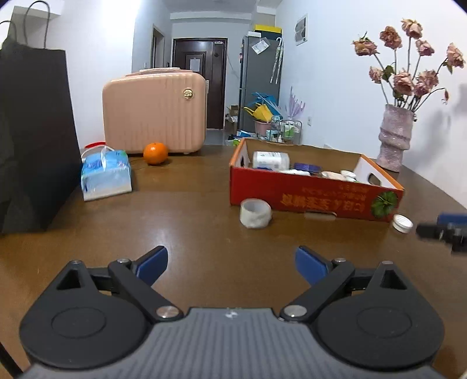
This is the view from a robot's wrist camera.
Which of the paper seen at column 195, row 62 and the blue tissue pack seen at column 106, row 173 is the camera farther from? the paper
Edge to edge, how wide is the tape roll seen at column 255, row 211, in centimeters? 4.6 cm
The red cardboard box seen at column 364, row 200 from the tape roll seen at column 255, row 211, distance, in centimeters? 19.0 cm
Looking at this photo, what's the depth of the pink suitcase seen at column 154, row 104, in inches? 20.3 in
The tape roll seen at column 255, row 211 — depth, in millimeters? 329 mm
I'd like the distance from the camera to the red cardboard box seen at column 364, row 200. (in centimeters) 32.4 cm
